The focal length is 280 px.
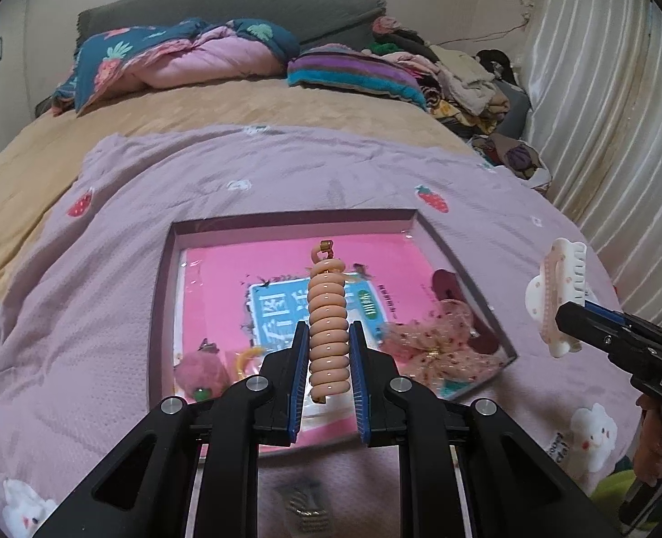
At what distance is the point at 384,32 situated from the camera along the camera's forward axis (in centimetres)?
131.6

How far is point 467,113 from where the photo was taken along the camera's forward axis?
4.574ft

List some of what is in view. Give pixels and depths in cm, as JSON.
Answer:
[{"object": "peach spiral hair coil", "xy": [327, 324], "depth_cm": 11.6}, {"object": "lilac strawberry-print blanket", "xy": [283, 170], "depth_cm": 41.0}, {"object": "shallow box", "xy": [292, 218], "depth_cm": 30.6}, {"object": "pink pom-pom", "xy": [203, 371], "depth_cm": 16.8}, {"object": "spotted bow", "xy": [437, 338], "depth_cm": 22.7}]

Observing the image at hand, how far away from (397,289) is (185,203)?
0.924 ft

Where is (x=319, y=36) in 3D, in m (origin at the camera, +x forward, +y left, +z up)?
(1.350, 0.066, 1.508)

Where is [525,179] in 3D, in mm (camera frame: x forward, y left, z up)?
(1231, -1099, 496)

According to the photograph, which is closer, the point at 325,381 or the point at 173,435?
the point at 173,435

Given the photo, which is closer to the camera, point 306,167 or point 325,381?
point 325,381

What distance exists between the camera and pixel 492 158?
1.31 m

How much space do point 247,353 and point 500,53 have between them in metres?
2.37

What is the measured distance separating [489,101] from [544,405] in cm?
178.8

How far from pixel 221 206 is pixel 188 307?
0.15 metres

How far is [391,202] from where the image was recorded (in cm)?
40.8

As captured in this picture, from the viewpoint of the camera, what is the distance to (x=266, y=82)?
932 mm

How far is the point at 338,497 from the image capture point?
0.15m

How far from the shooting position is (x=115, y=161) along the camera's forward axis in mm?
348

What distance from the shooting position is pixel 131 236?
25.7cm

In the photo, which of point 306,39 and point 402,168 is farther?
point 306,39
